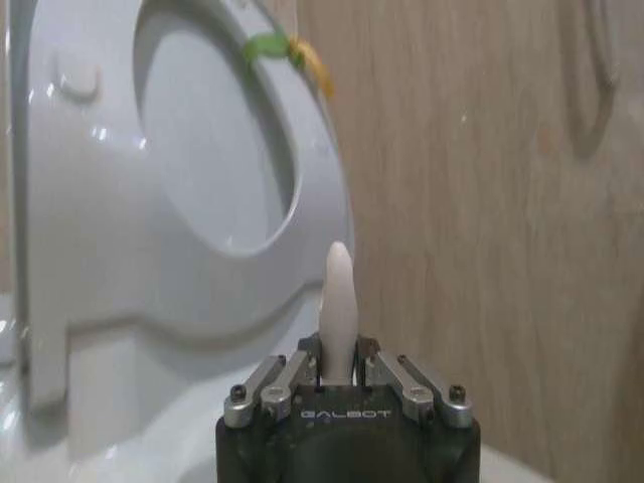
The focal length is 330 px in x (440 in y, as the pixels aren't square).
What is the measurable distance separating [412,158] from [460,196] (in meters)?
0.135

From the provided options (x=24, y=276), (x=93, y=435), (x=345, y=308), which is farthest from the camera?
(x=93, y=435)

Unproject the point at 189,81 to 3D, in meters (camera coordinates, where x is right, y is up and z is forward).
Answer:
(-0.184, 0.166, 0.442)

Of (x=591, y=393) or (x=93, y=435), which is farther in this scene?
(x=591, y=393)

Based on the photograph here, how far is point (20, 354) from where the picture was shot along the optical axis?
0.260 metres

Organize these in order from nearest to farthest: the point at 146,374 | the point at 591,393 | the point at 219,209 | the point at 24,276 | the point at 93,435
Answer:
the point at 24,276 < the point at 93,435 < the point at 146,374 < the point at 219,209 < the point at 591,393

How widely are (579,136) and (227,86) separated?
57.7 centimetres

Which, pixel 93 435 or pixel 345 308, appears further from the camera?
pixel 93 435

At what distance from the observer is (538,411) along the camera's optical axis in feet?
1.929

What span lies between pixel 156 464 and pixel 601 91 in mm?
721

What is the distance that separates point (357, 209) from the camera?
870 millimetres

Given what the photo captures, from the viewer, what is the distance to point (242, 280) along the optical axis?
37.3cm

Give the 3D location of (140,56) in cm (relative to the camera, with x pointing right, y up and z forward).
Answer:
(-22.1, 16.9, 39.0)

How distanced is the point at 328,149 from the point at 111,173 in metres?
0.294

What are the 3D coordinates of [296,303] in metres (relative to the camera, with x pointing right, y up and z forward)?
(-0.038, -0.061, 0.444)

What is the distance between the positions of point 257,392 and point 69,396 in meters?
0.242

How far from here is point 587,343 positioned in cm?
54.0

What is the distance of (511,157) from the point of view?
0.611 metres

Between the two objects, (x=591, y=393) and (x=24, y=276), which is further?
(x=591, y=393)

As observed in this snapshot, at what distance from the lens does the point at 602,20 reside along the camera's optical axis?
50.8cm

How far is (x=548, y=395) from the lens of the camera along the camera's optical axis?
57.7 centimetres

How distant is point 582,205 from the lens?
0.539m

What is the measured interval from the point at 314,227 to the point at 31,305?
0.303 m
